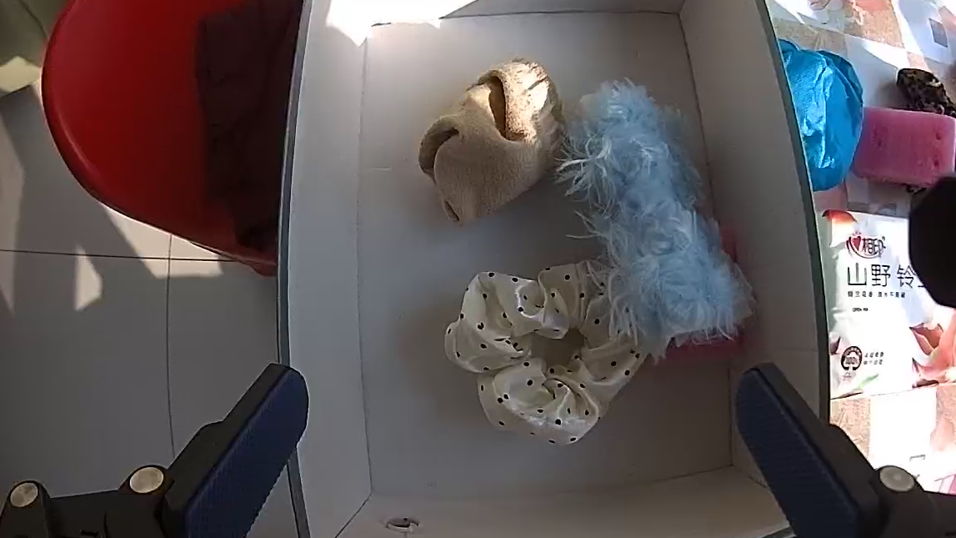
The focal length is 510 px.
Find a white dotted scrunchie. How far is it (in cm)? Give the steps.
Position in the image: (543, 355)
Edge pixels: (501, 273), (598, 420)
Span in the image = √((598 − 501)² + (420 − 273)²) = 176 px
Actual span ≈ 8.1 cm
Distance = focal length × actual span / span in the image = 510 × 8.1 / 176 = 23.5 cm
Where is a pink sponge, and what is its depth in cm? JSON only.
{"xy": [909, 147], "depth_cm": 24.2}
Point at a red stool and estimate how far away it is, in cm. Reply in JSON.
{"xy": [117, 105], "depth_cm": 37.7}
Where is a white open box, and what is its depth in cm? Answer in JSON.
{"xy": [334, 172], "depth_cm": 23.1}
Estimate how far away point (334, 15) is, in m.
0.225
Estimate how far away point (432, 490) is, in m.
0.243
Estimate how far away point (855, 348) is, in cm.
20.0
